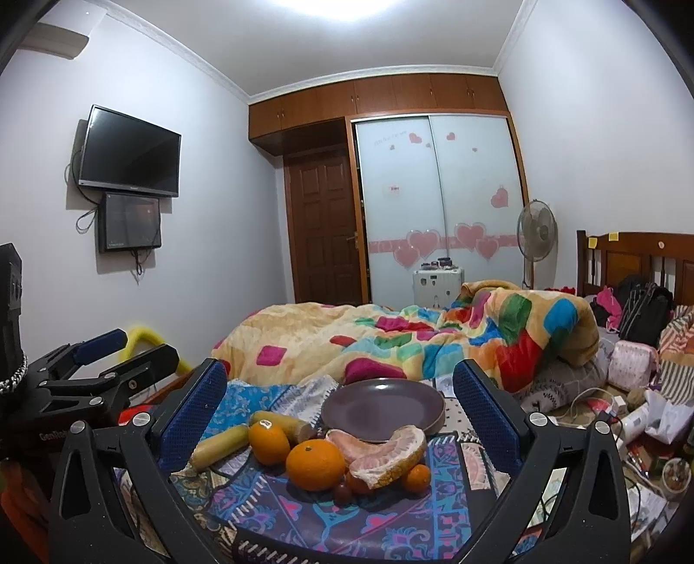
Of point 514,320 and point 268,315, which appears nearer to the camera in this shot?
point 514,320

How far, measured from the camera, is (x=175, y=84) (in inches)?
48.70

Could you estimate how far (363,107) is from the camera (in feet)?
6.717

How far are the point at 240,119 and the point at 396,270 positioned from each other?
212.5cm

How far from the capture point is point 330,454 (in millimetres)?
250

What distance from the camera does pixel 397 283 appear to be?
226.0 centimetres

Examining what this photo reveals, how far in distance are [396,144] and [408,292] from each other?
4.309 ft

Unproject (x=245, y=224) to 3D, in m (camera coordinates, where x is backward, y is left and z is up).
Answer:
(-2.354, 0.870, 0.591)

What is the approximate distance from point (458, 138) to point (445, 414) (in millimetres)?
2344

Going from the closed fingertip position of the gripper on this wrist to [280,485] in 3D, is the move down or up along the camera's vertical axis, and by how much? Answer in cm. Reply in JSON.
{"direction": "down", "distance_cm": 19.6}

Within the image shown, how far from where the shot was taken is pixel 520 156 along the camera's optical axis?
1778mm

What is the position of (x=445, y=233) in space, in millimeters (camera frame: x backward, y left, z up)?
(-2102, -892, 455)

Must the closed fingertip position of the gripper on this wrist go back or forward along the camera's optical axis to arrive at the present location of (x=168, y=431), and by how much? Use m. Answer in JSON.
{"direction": "back", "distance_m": 0.068}

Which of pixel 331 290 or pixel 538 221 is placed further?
pixel 331 290

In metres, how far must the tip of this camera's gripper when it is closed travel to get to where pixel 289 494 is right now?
0.228

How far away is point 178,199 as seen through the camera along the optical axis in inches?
58.67

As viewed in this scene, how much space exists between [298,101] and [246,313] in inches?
83.05

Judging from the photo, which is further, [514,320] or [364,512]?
[514,320]

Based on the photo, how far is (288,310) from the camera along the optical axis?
1103 millimetres

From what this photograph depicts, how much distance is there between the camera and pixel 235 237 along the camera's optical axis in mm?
2183

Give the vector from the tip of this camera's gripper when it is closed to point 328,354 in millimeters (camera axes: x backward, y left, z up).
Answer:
(-638, 30, -157)

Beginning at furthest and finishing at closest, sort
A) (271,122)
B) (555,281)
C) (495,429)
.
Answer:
(271,122), (555,281), (495,429)

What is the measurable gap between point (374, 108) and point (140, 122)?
1913 millimetres

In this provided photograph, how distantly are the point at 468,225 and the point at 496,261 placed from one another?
1.291ft

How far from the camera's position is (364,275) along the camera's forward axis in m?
2.283

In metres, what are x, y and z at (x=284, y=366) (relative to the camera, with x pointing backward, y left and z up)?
(-0.741, 0.157, -0.226)

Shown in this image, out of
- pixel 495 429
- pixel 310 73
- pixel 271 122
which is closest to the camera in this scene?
pixel 495 429
